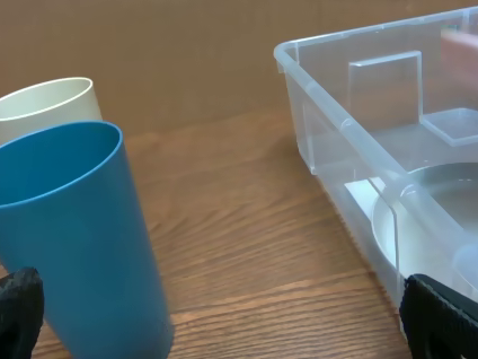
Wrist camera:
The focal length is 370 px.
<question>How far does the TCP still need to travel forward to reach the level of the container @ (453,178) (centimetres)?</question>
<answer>25.5</answer>
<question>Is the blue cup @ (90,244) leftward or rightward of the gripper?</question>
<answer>left</answer>
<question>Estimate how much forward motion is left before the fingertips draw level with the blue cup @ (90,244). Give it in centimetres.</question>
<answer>7.5</answer>
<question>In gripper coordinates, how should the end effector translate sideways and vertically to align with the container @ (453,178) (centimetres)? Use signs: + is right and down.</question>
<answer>23.3, 11.2</answer>
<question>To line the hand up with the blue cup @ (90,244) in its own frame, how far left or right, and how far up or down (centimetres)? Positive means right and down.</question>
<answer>-6.8, 4.8</answer>
